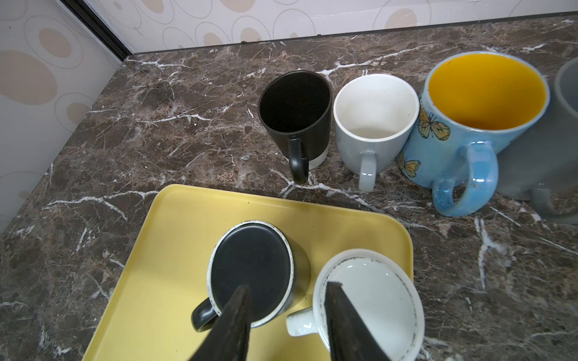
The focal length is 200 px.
How far is the black mug at (250,268) from where the picture was taken? No need to be exact.
=> 174 mm
the depth at the spot at pixel (307,229)? No need to be exact.
=> 269 mm
What's the range from the camera to the white mug at (375,290)? No need to be exact.
=> 157 mm
How far into the scene is the spot at pixel (148,160), counting from the camera? No need to be exact.
=> 398 mm
